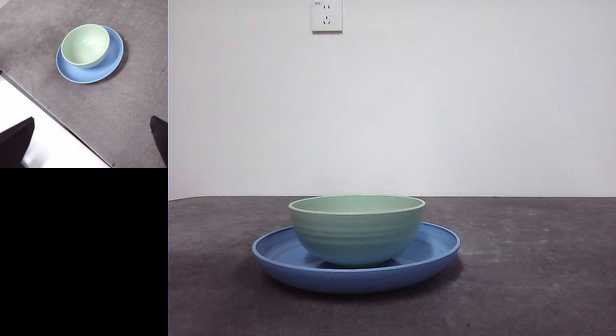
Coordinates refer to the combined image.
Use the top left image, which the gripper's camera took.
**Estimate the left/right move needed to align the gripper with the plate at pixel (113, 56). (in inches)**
Roughly 2.4 inches right.

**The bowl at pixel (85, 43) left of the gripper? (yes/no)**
Yes

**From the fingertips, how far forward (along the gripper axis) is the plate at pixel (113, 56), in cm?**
It's 33.8 centimeters.

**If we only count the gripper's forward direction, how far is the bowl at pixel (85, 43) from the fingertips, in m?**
About 0.383 meters, forward only.

